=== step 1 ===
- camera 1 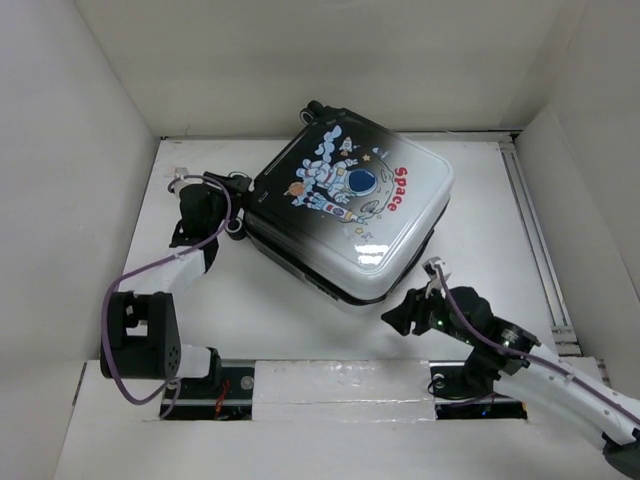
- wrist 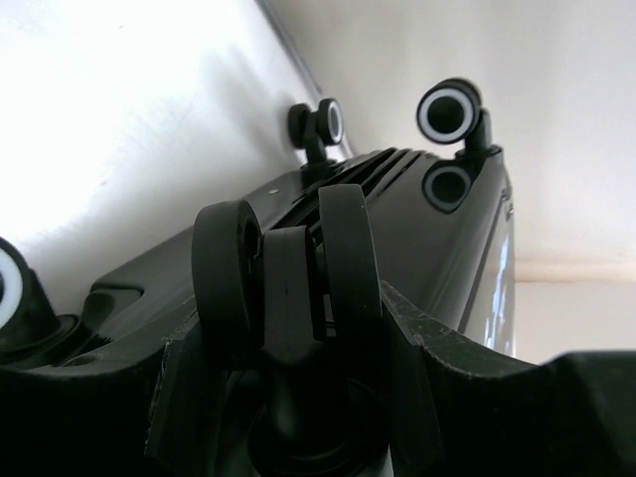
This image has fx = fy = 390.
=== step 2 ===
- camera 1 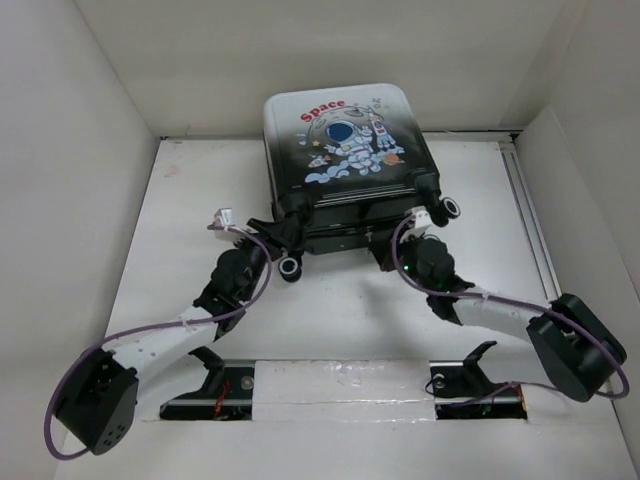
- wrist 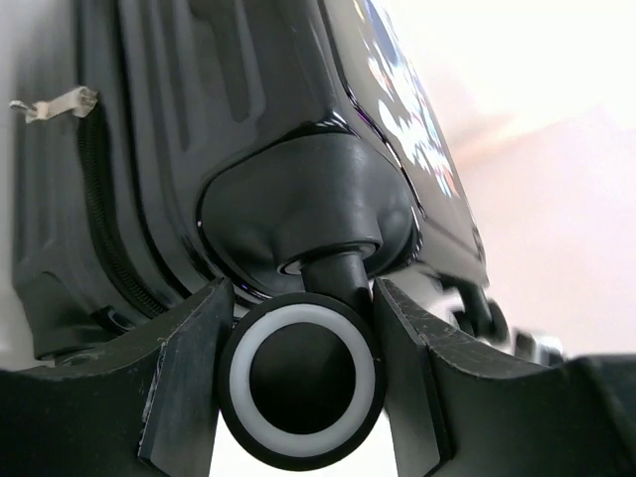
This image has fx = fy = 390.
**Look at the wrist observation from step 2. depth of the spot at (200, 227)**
It's about 6 in away.

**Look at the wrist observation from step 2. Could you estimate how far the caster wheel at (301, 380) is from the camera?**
Looks like 5 in.

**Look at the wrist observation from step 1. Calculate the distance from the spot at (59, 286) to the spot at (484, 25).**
Best guess: 18 in.

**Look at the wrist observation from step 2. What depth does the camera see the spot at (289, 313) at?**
Depth: 5 in.

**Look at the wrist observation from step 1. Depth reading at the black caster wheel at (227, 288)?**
About 4 in from the camera.

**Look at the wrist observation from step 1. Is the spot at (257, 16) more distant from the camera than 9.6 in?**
Yes.

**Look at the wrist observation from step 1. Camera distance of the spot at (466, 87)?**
Maybe 12 in.

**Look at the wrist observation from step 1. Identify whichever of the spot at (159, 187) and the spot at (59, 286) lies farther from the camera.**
The spot at (159, 187) sits farther back.

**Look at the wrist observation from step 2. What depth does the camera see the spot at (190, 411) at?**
The camera is 4 in from the spot at (190, 411).

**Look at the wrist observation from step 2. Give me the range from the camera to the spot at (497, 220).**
Somewhere near 33 in.

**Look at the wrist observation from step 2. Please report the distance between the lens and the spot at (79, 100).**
Roughly 9 in from the viewpoint.

